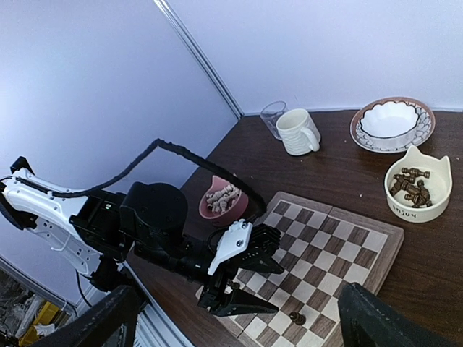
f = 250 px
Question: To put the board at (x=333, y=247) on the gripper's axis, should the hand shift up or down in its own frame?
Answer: Down.

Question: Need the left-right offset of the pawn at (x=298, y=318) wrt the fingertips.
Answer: Right: 9.0 centimetres.

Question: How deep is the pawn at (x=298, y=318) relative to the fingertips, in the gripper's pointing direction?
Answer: 13.3 centimetres.

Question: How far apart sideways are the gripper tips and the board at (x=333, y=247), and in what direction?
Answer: Right: 16.0 centimetres.

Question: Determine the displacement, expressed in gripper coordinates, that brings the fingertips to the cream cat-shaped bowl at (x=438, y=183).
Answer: Right: 36.0 centimetres, then down: 6.8 centimetres, then forward: 23.6 centimetres.

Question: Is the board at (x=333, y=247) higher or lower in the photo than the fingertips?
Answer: Higher.

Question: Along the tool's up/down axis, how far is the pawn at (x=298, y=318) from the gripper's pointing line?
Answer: Down: 23.3 centimetres.

